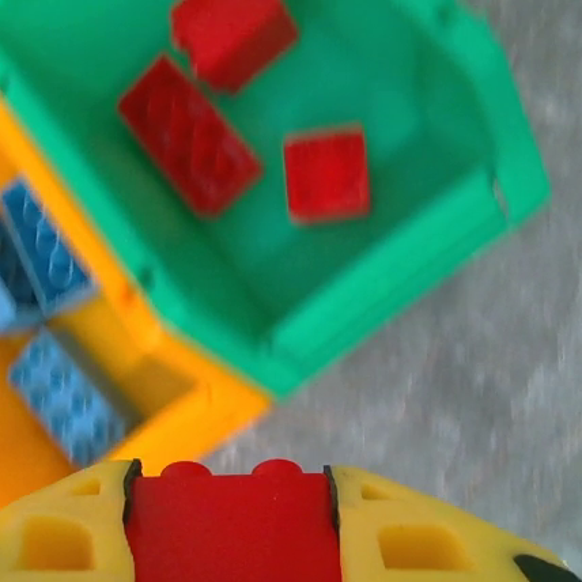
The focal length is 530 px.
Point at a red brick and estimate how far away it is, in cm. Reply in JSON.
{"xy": [229, 543], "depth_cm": 6.6}
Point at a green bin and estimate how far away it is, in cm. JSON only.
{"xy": [400, 280], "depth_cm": 18.4}
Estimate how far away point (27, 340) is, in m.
0.273
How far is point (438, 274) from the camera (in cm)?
18.6
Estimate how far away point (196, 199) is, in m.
0.227
